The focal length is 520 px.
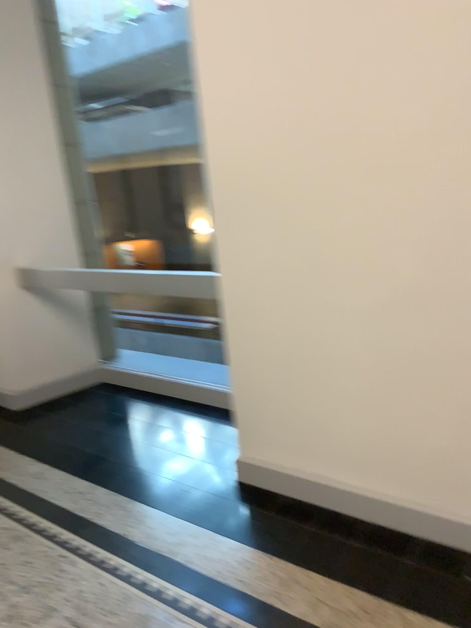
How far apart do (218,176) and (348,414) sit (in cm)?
110

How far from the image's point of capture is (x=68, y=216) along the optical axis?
3.67 meters

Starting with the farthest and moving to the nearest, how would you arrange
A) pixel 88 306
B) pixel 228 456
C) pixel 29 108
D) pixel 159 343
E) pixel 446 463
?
pixel 159 343, pixel 88 306, pixel 29 108, pixel 228 456, pixel 446 463

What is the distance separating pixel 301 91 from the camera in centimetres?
184

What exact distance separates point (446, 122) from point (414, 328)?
2.22ft

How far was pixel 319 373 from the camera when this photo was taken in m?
2.11

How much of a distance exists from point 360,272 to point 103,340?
8.43 feet

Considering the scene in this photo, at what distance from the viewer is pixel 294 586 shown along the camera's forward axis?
1836mm

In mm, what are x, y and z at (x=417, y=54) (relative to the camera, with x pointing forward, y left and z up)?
(1589, -551, 788)

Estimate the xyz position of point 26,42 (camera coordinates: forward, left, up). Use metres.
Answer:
(3.34, 1.34, 1.73)

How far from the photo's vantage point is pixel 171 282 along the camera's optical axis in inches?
108

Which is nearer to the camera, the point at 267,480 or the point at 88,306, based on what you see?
the point at 267,480

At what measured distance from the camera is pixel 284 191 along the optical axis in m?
1.99

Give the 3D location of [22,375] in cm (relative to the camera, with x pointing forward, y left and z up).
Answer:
(363, 149, -44)

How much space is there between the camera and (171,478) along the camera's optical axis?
2.57 meters

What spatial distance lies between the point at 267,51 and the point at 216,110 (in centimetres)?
30

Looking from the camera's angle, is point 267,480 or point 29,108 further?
point 29,108

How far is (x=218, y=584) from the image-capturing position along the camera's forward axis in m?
1.88

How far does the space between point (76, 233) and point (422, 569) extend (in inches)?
118

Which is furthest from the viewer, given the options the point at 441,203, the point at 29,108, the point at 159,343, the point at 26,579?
the point at 159,343

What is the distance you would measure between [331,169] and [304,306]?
0.54m

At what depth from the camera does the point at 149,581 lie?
1931 millimetres

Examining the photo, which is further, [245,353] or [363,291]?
[245,353]
